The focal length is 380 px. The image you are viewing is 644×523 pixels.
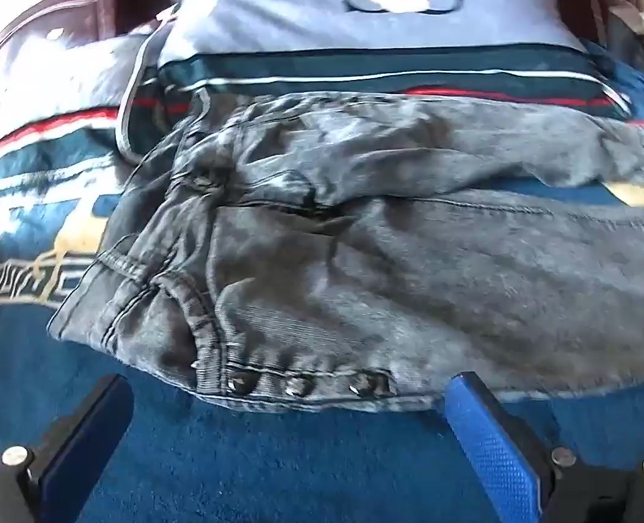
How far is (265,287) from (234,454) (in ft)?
0.27

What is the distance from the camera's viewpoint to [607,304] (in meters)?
0.18

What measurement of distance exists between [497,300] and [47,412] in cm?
25.8

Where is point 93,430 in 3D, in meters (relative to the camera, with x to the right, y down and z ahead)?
(-0.057, 0.043, 0.074)

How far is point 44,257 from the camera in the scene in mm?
229

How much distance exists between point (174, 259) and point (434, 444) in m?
0.16

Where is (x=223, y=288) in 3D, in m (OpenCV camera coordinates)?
(-0.048, 0.014, 0.180)

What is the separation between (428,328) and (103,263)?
18.3cm

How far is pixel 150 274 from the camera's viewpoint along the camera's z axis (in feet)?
0.60

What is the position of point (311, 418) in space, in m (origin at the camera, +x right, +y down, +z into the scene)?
(-0.004, 0.072, 0.162)

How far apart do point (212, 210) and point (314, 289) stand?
7.8 centimetres

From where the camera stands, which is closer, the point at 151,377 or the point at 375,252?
the point at 151,377

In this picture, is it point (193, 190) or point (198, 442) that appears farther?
point (193, 190)

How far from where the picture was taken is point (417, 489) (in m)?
0.14

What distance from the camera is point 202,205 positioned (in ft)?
0.69

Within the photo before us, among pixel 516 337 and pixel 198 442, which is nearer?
pixel 198 442

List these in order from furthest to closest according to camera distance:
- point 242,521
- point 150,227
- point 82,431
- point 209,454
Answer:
point 150,227
point 209,454
point 242,521
point 82,431

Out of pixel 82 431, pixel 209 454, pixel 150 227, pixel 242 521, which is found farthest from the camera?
pixel 150 227

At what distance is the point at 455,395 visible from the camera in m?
0.10

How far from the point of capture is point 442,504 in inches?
5.16

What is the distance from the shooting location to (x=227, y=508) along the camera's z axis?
131 millimetres

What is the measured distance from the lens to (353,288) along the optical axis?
18.9 centimetres

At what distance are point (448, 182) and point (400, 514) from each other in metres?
0.20
